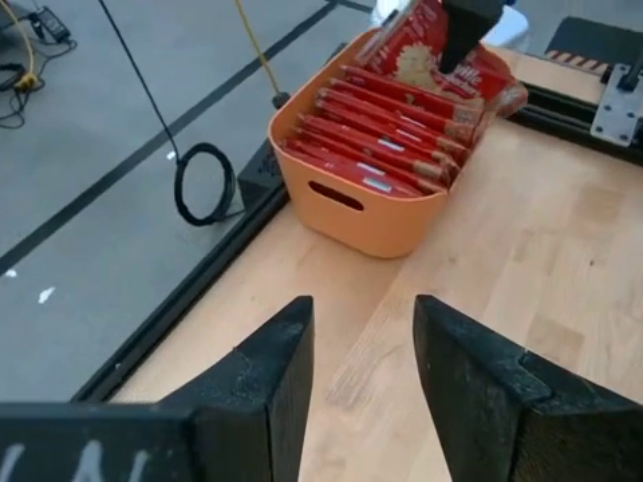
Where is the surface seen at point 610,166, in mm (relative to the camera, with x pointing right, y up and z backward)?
(372, 96, -550)

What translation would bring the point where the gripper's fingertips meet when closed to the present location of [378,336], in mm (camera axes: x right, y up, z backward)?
(44, -73, -310)

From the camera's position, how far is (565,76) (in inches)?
25.94

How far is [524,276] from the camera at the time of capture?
0.456 meters

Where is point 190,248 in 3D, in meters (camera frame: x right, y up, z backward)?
(-0.454, -0.026, -1.515)

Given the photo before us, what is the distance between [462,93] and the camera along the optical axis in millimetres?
454

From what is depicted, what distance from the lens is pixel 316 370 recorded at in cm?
40.0

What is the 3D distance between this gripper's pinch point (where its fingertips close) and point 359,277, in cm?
35.2

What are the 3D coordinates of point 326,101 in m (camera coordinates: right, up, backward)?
(0.005, 0.150, -0.466)

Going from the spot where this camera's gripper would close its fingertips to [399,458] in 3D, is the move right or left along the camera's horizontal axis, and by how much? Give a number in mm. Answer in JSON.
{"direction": "right", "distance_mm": 53}

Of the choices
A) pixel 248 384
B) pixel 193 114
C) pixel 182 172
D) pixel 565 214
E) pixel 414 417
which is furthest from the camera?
pixel 193 114

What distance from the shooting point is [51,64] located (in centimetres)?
222.0

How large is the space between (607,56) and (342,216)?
2.409 metres

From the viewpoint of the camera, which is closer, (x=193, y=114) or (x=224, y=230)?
(x=224, y=230)

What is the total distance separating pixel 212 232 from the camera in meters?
1.553

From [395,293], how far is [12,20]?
2.705 meters

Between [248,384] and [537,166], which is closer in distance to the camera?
[248,384]

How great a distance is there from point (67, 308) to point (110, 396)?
1176 mm

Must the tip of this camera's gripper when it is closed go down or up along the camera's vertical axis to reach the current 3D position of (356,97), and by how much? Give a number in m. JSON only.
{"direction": "up", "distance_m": 0.174}

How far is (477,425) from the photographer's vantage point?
0.072 meters

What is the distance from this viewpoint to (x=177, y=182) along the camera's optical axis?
4.453 feet

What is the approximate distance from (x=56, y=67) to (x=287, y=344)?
2.666m

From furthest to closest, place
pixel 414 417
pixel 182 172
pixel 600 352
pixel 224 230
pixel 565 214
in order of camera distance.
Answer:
pixel 224 230
pixel 182 172
pixel 565 214
pixel 600 352
pixel 414 417

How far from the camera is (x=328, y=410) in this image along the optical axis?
0.378 metres

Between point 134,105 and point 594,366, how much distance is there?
209.6cm

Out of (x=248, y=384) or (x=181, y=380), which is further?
(x=181, y=380)

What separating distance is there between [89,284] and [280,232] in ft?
3.921
